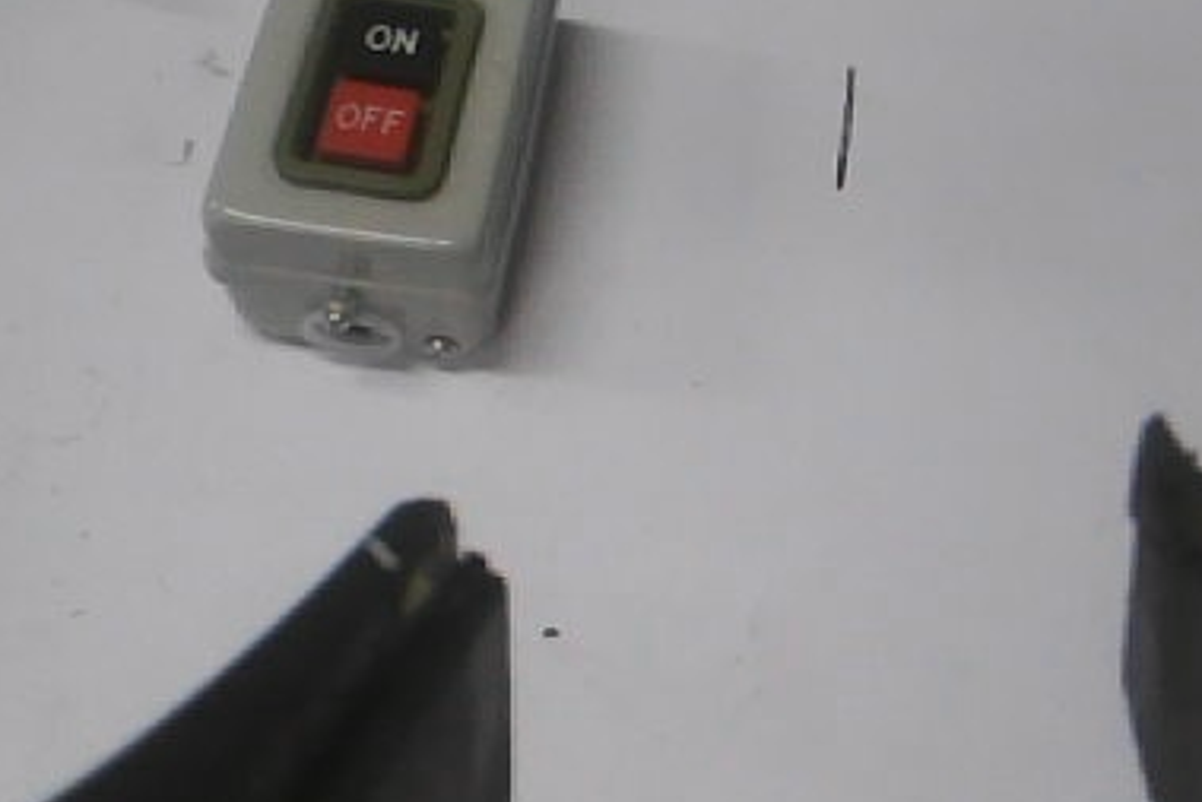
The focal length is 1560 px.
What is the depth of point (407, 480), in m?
0.330
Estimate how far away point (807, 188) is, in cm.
38.2
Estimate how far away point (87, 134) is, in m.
0.364
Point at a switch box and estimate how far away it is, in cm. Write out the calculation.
Position in the image: (375, 163)
Endpoints: (239, 90), (532, 147)
Size in the image = √((532 − 239)² + (147 − 90)²) = 298 px
True size ≈ 5.9 cm
Depth = focal length × true size ÷ size in the image = 1560 × 5.9 ÷ 298 = 30.9 cm
